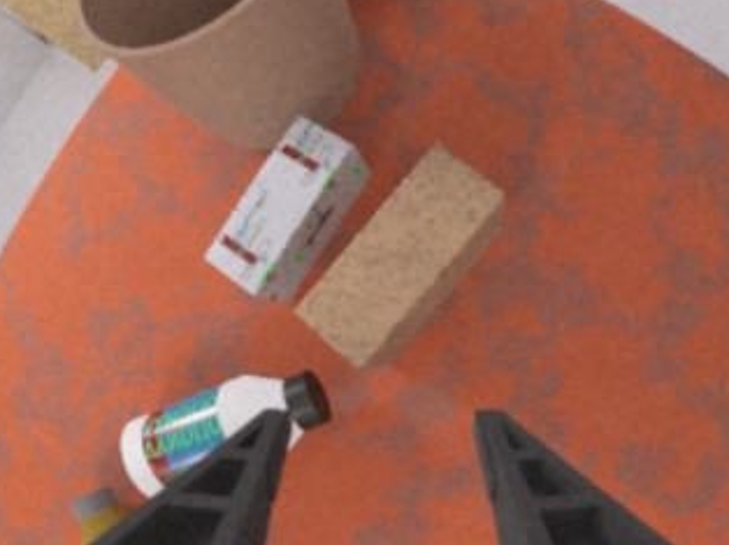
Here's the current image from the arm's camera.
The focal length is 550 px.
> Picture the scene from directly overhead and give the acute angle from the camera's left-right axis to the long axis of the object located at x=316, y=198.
~56 degrees.
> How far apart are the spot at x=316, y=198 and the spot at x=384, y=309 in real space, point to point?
~0.073m.
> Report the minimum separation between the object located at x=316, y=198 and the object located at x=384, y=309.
~0.030m.
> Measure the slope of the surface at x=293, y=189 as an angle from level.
~0 degrees.
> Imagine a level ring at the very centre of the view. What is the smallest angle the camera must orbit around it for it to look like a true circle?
~15 degrees.
